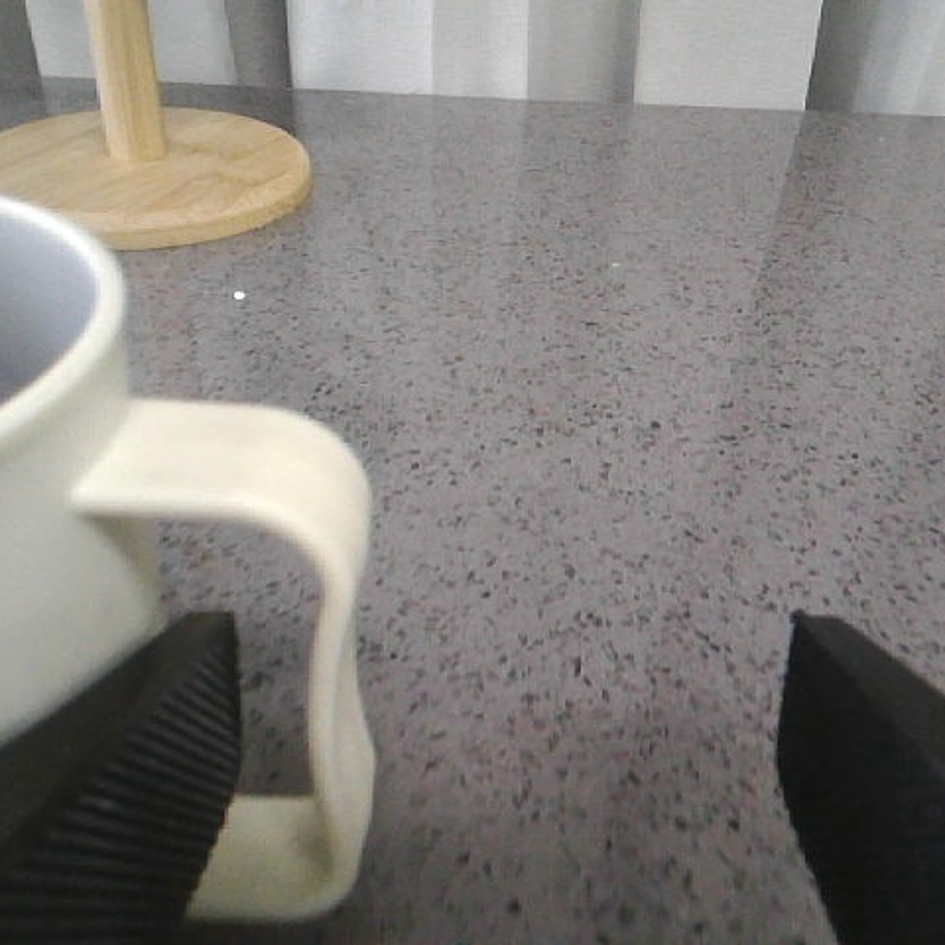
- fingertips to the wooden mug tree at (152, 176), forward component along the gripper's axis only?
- 28.3 cm
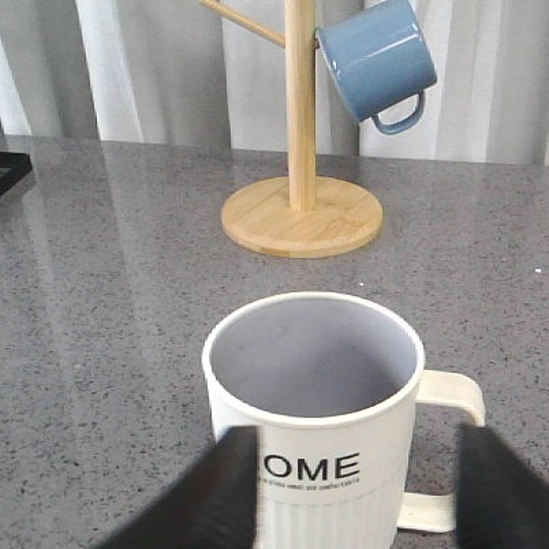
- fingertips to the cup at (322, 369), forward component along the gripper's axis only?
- 17.8 cm
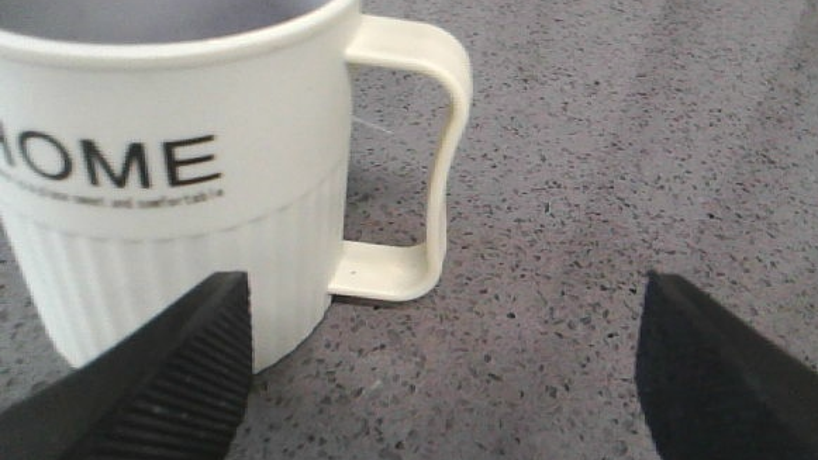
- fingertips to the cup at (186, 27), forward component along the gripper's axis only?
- 9.0 cm
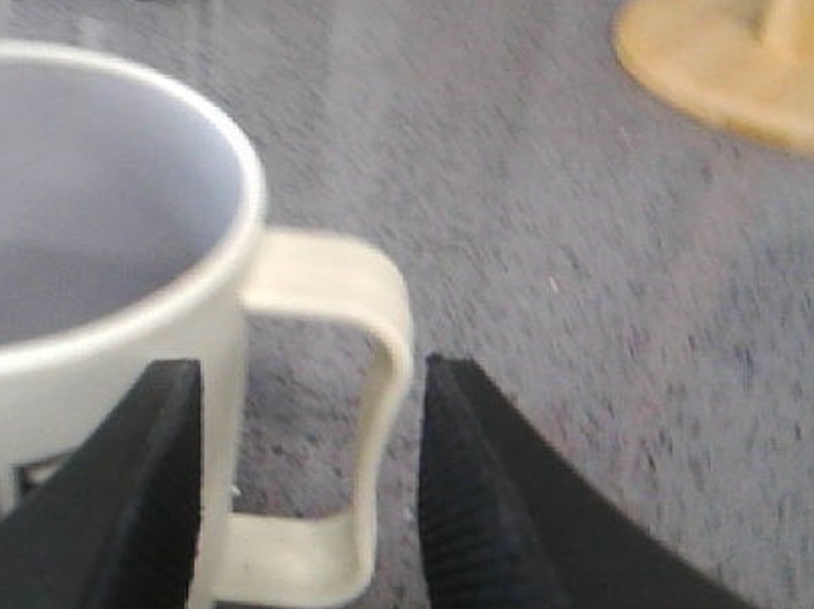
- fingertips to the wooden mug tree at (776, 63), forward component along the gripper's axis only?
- 29.3 cm
